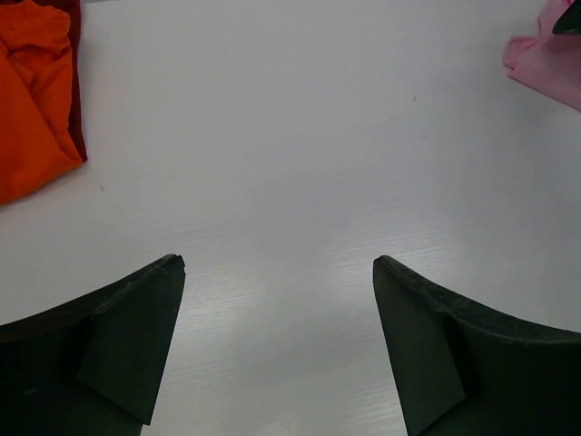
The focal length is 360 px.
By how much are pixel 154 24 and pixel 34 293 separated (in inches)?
12.87

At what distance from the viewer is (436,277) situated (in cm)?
36.4

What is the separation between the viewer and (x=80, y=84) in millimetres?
394

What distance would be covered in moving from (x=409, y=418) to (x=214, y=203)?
0.980 feet

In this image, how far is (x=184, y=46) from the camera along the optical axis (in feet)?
1.360

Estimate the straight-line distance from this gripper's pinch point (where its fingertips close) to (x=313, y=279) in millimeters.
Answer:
212

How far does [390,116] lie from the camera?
1.342 ft

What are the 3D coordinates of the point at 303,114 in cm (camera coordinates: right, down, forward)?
(1.2, -12.3, 40.2)

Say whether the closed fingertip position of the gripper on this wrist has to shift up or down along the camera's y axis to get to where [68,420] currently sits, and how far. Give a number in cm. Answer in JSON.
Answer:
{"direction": "down", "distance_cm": 2.6}

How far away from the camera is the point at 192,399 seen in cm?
32.1

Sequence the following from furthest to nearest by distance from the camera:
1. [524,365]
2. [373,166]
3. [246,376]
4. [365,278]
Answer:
[373,166]
[365,278]
[246,376]
[524,365]

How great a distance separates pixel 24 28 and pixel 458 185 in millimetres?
487

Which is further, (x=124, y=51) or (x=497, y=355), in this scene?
(x=124, y=51)

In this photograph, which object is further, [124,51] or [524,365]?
[124,51]

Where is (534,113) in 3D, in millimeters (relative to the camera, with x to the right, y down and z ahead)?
(291, -132, 423)

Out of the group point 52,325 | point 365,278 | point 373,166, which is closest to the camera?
point 52,325

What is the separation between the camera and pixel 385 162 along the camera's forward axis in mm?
394

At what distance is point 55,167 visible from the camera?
1.118 feet

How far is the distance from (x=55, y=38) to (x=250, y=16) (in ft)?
0.701

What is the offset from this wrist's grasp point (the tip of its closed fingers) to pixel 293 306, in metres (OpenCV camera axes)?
(0.006, 0.065, 0.198)

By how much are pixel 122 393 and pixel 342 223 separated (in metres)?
0.297

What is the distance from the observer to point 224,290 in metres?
0.348

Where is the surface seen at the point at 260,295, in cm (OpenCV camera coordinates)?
(-3.1, 7.1, 34.9)

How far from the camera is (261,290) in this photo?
0.350 metres

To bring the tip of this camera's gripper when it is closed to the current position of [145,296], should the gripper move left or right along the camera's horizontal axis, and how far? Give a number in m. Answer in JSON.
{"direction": "left", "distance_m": 0.041}

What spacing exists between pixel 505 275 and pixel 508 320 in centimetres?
33.7

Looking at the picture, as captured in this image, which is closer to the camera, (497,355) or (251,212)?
(497,355)
